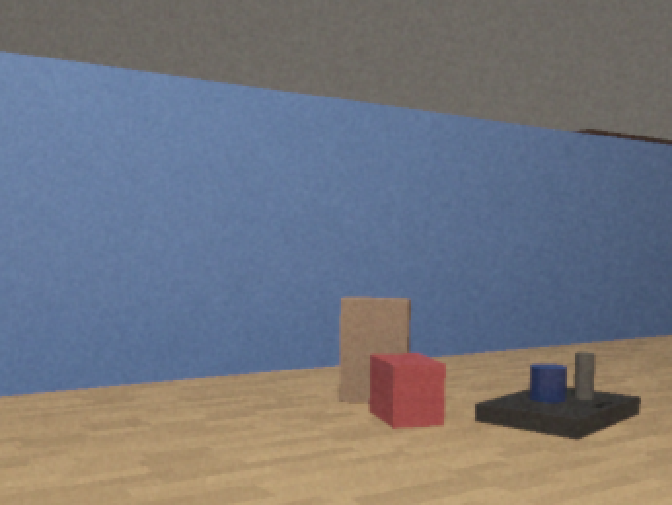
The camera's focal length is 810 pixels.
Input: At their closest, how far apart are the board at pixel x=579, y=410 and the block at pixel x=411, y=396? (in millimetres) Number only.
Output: 27
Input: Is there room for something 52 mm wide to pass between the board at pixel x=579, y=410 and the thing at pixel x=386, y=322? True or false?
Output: true
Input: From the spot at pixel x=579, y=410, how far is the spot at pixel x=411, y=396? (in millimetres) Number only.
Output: 118
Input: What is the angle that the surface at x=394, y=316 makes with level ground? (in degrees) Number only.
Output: 90
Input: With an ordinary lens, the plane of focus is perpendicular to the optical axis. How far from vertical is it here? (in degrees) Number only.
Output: 1
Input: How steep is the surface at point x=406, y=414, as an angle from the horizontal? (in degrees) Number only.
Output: 90
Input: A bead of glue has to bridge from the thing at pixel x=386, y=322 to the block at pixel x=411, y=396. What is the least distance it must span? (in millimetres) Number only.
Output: 19
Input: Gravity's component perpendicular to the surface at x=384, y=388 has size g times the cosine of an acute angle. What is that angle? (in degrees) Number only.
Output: 90
